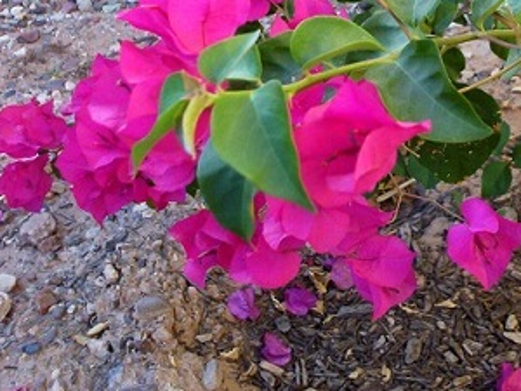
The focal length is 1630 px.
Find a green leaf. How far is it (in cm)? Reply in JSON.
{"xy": [259, 139], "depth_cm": 49.8}
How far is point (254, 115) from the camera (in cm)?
50.3
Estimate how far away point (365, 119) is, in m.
0.537
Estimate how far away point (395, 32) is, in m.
0.640
